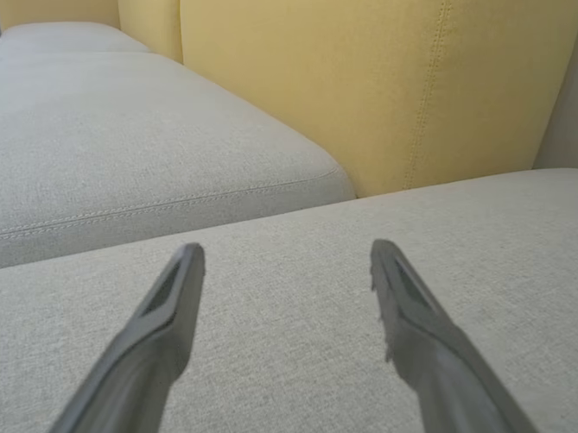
(1) What's the distance to the spot at pixel (152,193) from the camera position?
Solution: 481 millimeters.
(2) Estimate the distance between the camera and the yellow backrest seen at (379,37).
Solution: 579 millimeters.
(3) Of the spot at pixel (149,357) and the spot at pixel (269,305), which has the smaller depth?
Solution: The spot at pixel (149,357).
(4) the depth at the spot at pixel (479,24)?
Solution: 519 millimeters.
